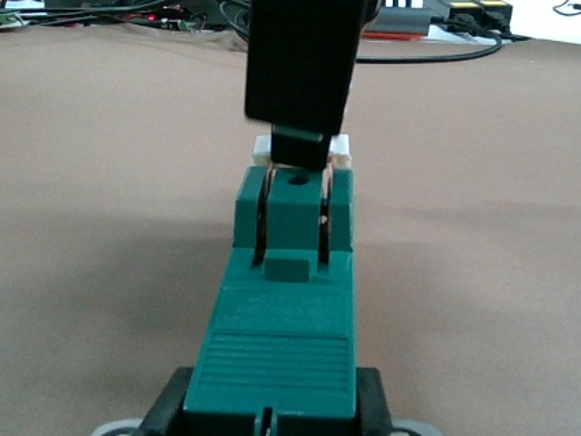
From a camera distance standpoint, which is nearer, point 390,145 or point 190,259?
point 190,259

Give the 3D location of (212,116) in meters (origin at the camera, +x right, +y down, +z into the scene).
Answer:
(-0.055, -0.072, 0.381)

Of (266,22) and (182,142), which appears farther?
(182,142)

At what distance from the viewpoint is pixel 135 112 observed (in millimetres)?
387

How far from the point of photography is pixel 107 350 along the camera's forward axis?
186 millimetres

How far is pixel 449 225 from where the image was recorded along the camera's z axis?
0.253m

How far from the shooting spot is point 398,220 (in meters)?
0.257

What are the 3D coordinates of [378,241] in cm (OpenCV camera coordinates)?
(4.1, 1.1, 24.1)

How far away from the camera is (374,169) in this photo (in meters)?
0.306

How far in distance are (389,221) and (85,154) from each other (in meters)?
0.190

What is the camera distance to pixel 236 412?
12.8 cm

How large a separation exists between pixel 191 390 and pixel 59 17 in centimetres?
61.3

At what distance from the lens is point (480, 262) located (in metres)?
0.226

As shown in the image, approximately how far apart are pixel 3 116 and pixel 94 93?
70mm

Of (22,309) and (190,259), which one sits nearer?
(22,309)

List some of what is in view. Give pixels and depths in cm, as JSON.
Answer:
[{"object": "load switch", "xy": [274, 339], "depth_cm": 14.7}]

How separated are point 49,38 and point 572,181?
1.745ft

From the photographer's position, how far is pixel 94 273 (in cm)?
22.4
